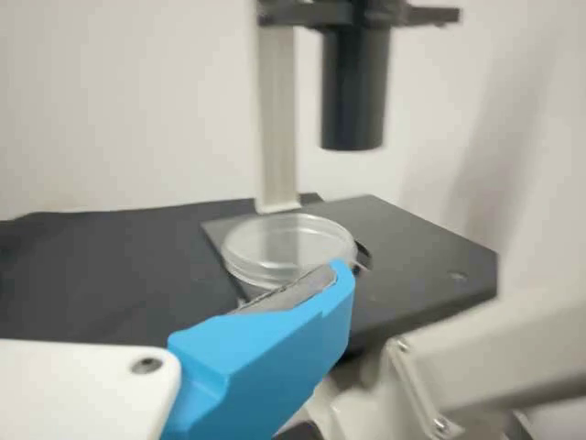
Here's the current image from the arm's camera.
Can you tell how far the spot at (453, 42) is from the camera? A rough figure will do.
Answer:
About 39 cm
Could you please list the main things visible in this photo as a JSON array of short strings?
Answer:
["clear round dish", "black cylinder on a stand", "pale upright post", "dark flat base", "black surface", "blue gripper finger", "white robot parts", "white wall"]
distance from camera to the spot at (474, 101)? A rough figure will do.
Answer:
About 37 cm
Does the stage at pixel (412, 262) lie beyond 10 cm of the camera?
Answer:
Yes
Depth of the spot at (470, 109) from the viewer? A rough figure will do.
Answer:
About 38 cm
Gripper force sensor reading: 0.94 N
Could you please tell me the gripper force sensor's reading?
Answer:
0.94 N
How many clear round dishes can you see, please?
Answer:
One
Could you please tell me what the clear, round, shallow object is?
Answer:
A petri dish
